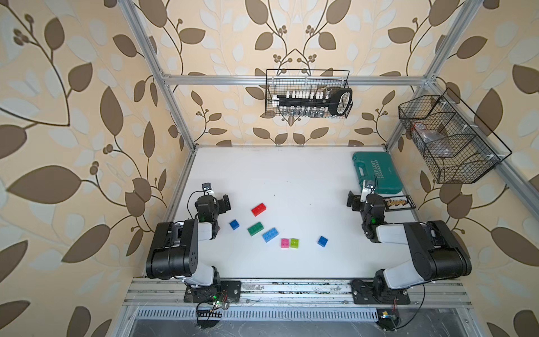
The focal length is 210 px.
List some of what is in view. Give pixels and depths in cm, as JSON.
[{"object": "black socket set holder", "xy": [336, 101], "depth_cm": 84.9}, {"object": "plastic bag in basket", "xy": [437, 144], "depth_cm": 71.3}, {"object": "horizontal aluminium frame bar", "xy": [163, 81], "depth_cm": 93.4}, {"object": "aluminium frame post", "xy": [467, 12], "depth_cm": 72.3}, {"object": "aluminium base rail", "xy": [258, 294], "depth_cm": 76.2}]
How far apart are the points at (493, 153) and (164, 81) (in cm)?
125.7
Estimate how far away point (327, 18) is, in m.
0.766
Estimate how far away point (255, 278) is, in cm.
78.9
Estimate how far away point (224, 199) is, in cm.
89.0
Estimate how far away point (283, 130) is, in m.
1.169
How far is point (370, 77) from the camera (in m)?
0.929
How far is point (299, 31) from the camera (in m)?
0.797
